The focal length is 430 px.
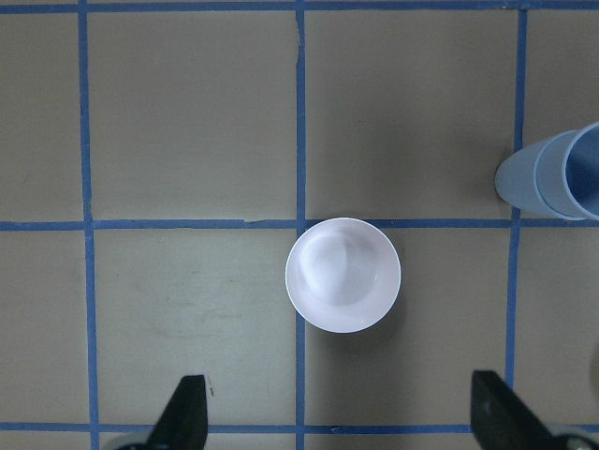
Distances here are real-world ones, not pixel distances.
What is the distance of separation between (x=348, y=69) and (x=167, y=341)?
0.370m

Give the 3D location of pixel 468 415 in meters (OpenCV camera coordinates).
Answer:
(0.193, 0.219, 0.502)

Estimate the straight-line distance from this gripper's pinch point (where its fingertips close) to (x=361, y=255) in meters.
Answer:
0.332

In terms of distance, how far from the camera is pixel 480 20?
0.474 metres

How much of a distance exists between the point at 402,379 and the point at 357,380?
0.053 metres

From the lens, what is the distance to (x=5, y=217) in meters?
0.494

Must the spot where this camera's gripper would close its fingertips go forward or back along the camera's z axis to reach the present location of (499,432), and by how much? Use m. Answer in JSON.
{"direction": "back", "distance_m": 0.036}

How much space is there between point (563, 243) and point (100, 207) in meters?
0.526

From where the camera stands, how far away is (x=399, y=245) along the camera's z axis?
49.1 centimetres

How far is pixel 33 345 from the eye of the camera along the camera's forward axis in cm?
50.3

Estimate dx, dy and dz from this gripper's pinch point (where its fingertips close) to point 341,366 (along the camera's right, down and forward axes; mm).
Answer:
(33, 103, 340)

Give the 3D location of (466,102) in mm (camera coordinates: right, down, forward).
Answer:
(182, -137, 480)

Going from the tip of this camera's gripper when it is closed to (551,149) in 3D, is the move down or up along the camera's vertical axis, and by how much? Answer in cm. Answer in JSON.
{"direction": "up", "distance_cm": 12.3}

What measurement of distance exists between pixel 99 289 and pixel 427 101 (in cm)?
42.6

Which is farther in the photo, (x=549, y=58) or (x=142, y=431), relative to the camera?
(x=142, y=431)

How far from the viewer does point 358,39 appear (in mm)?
476

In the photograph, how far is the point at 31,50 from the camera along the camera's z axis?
481 millimetres

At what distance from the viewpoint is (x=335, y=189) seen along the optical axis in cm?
48.8

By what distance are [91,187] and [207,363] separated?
0.786 ft

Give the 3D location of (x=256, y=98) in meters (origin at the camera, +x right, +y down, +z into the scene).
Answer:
(-0.050, -0.142, 0.482)

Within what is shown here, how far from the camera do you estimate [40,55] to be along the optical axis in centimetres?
48.1

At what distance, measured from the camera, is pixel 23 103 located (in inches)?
19.10

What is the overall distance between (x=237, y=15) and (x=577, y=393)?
1.893 ft
